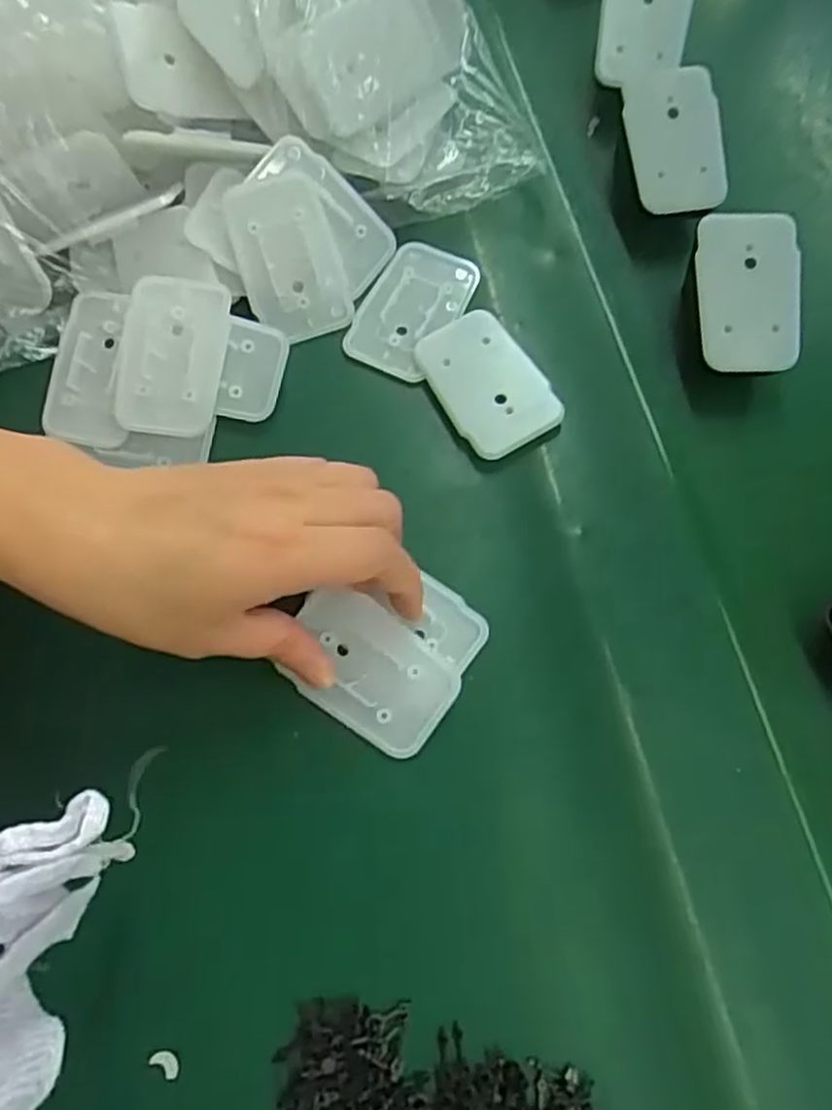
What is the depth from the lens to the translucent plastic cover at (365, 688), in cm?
29.5
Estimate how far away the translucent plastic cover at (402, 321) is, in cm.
34.7
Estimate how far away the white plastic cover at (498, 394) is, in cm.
33.1
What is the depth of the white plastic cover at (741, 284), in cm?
31.9
